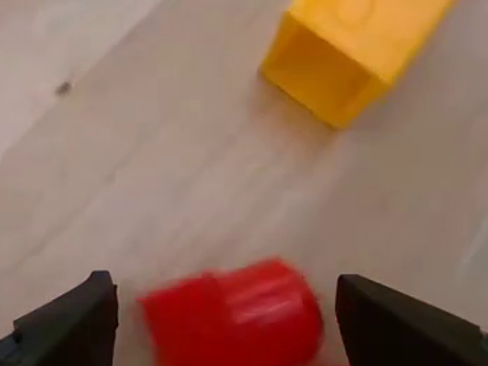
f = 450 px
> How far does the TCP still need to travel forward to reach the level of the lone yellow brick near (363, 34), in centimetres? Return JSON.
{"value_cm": 1.6}
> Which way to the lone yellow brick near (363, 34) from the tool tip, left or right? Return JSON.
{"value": "right"}
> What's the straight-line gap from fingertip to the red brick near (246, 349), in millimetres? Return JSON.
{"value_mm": 13}
